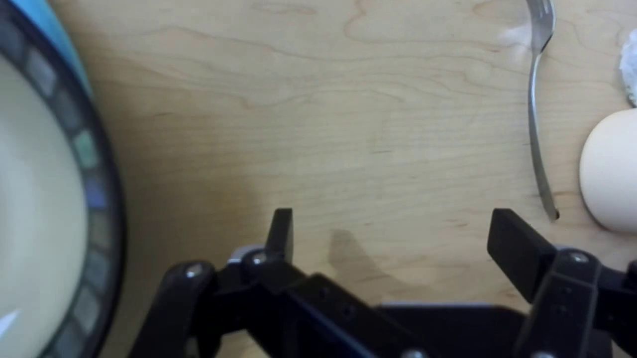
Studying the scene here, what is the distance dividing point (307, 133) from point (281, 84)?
0.096 ft

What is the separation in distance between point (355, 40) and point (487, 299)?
0.185 m

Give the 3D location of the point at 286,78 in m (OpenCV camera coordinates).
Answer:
(-0.019, -0.055, 0.196)

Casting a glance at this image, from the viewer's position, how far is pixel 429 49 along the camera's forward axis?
0.730 feet

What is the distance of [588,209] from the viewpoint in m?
0.266

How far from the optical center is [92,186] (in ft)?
0.417

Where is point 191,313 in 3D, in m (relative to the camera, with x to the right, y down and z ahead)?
(-0.032, 0.033, 0.090)

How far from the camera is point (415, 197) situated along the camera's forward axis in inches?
8.75

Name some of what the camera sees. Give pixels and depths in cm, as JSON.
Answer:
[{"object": "fork", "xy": [533, 104], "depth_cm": 24.6}]

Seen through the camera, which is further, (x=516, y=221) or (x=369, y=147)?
(x=369, y=147)

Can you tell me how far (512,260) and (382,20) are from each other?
0.149 metres

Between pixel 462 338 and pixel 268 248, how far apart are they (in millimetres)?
65

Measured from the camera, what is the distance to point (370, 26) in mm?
210

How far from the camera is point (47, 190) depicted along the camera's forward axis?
0.486 feet

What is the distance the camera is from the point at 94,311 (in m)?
0.123

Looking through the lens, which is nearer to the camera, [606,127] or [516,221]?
[516,221]

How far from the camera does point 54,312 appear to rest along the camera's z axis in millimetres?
138

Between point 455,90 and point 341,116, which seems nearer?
point 341,116
